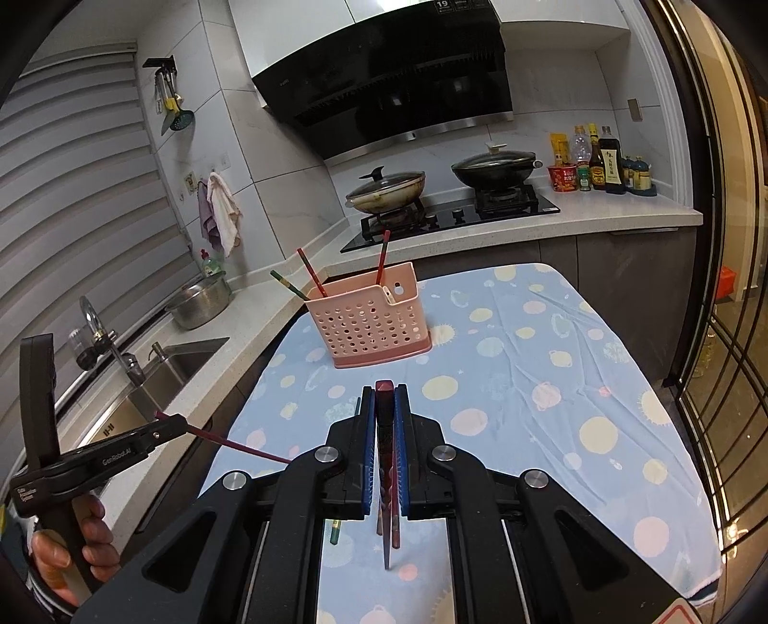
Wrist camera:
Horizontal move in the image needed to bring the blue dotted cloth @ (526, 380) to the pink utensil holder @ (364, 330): left.
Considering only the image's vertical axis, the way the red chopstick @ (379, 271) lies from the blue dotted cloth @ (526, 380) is up.
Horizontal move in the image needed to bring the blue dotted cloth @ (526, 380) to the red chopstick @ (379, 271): left.
